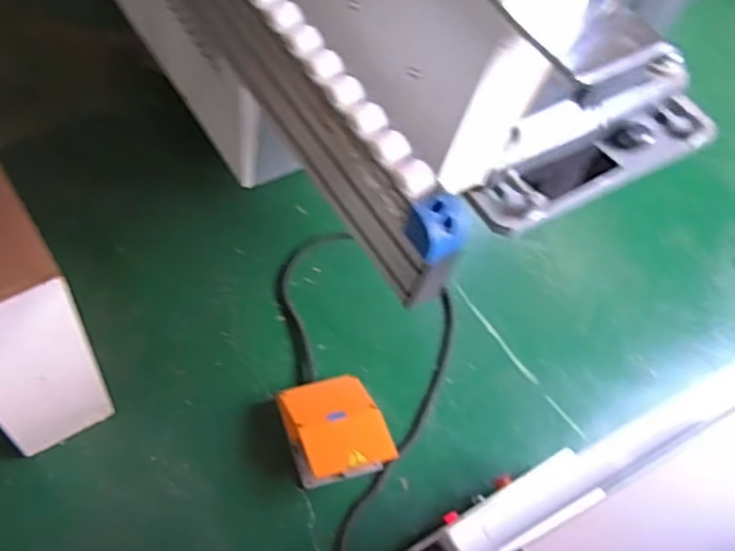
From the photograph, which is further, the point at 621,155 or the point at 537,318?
the point at 537,318

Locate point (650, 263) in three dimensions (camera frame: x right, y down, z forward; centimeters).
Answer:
(66.9, -1.4, 179.0)

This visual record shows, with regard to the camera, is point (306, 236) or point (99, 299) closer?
point (99, 299)

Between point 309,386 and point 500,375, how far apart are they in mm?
463

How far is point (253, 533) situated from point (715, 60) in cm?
198.6

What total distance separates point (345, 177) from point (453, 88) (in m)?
0.248

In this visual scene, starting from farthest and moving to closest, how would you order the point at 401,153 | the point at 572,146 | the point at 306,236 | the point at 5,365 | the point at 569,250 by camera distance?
the point at 569,250 → the point at 306,236 → the point at 572,146 → the point at 5,365 → the point at 401,153

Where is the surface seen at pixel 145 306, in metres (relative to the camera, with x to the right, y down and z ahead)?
(-0.510, 0.071, 1.496)

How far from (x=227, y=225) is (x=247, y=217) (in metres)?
0.053

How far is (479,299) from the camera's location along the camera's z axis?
1.769 meters

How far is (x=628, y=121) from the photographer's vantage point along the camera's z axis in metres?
1.236

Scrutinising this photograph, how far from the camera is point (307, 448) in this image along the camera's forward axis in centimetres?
129.3

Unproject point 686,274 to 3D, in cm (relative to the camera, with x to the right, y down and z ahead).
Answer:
(74.4, 1.4, 177.4)

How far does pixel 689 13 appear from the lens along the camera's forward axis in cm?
236.5

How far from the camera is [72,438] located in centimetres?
129.8

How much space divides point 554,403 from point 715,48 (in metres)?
1.391

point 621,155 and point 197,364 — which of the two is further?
point 197,364

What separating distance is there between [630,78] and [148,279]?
1038 mm

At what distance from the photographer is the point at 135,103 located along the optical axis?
6.101ft

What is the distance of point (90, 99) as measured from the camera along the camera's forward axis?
6.014ft

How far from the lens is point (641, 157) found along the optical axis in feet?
3.959

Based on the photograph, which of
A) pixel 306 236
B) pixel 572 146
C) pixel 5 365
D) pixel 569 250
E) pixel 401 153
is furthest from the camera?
pixel 569 250

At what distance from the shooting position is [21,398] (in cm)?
107.0
